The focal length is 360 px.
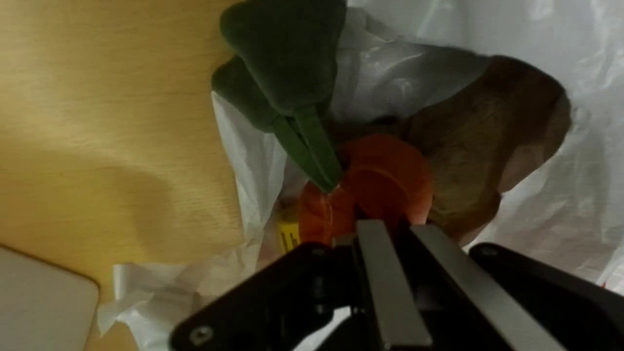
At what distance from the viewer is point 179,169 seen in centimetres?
29.8

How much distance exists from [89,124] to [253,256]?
6.83 inches

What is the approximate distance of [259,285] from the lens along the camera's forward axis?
9.8 centimetres

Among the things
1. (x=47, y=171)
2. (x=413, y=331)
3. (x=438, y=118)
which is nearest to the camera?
(x=413, y=331)

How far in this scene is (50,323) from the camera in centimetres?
31.9

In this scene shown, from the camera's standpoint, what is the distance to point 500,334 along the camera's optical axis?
76 millimetres

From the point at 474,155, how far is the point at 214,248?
0.242 meters

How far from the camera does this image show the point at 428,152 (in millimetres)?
234

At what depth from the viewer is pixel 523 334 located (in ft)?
0.245

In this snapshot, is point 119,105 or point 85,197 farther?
point 85,197

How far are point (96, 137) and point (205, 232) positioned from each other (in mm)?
121

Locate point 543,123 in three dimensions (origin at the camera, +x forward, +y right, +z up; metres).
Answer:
(0.239, 0.153, 0.036)

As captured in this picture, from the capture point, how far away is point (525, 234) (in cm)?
31.0

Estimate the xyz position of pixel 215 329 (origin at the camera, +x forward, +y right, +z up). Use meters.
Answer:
(0.081, -0.022, -0.035)

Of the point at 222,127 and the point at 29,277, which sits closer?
the point at 222,127

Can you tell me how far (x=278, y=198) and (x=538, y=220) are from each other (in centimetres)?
22.2

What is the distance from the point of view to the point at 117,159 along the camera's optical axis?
11.59 inches
